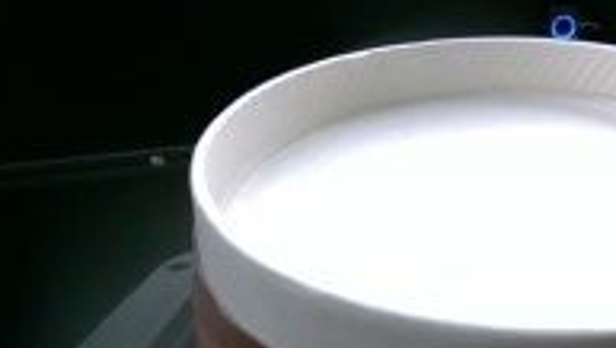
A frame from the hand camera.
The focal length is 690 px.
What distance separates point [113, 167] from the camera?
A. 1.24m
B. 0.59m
A
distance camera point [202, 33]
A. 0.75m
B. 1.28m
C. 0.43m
B
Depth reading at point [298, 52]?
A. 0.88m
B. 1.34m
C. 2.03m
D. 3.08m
B
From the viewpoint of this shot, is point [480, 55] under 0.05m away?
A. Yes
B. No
B
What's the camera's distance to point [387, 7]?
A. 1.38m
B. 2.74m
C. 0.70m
A
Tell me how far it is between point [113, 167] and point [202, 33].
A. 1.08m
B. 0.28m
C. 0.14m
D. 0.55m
B
